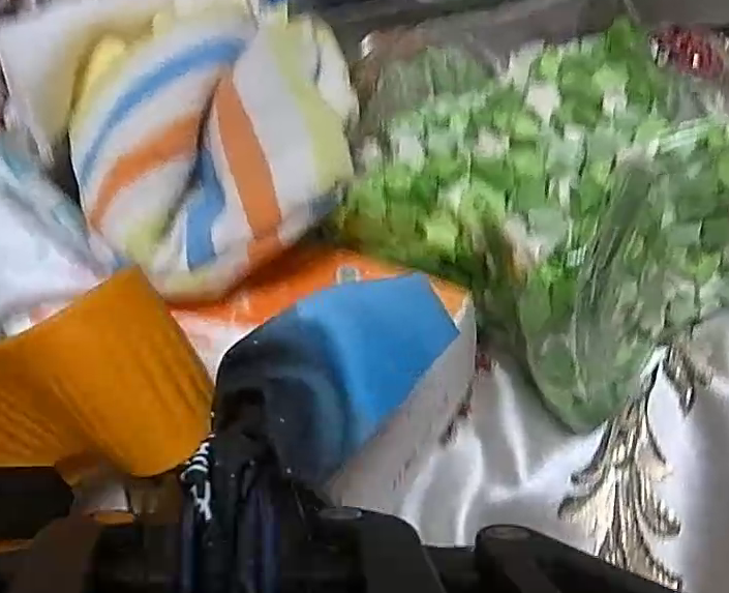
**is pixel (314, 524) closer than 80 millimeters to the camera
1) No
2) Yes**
1

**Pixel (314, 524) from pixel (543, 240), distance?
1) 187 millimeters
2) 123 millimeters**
2

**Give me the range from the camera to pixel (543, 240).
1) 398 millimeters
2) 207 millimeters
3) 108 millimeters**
2

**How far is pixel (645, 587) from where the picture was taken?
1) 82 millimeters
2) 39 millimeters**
1

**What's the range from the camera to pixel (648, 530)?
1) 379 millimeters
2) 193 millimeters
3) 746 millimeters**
2

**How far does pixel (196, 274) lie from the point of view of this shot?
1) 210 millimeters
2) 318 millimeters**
1

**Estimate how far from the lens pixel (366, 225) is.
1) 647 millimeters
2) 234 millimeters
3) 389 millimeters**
2

